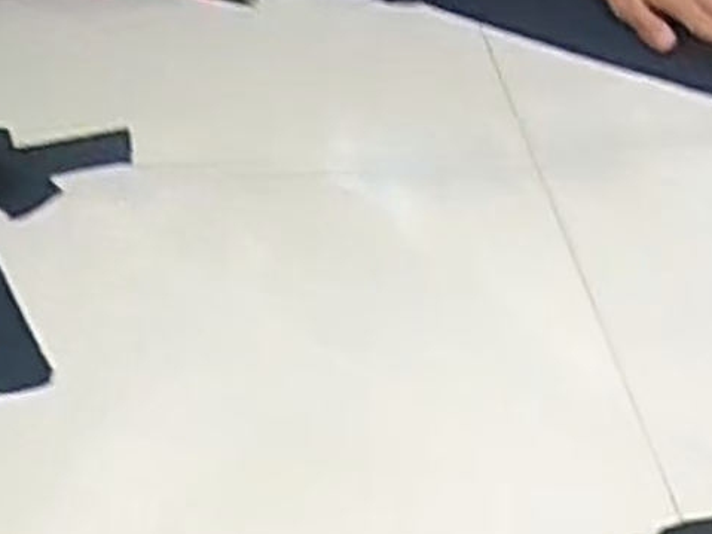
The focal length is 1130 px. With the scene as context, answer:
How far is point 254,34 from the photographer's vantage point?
1011 millimetres

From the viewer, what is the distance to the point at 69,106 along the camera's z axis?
3.014ft

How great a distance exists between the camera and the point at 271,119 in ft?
3.159

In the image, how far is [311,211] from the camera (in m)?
0.886

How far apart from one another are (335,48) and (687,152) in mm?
316

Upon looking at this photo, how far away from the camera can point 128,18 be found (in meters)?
1.000

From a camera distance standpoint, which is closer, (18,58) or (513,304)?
(513,304)

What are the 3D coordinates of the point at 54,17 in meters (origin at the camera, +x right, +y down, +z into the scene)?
(-0.265, -0.220, 0.983)

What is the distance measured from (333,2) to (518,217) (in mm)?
324

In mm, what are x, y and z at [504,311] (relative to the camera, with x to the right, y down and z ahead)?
(98, 30, 752)

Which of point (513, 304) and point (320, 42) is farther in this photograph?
point (320, 42)

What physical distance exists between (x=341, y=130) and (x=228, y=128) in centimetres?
9.6

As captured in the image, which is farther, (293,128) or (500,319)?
(293,128)

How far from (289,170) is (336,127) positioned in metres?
0.061

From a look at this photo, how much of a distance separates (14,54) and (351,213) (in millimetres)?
318

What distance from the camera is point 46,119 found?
901 mm

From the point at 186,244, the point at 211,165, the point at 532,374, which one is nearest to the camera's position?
the point at 532,374

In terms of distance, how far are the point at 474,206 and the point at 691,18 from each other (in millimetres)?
288

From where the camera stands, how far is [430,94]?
0.979 meters

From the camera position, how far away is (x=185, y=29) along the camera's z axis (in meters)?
1.005

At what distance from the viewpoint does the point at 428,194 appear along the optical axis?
0.890 m

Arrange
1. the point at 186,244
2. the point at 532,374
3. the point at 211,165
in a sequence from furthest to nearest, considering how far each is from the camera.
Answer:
the point at 211,165 > the point at 186,244 > the point at 532,374

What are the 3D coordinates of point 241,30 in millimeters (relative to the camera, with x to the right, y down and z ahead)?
(-103, -212, 1012)
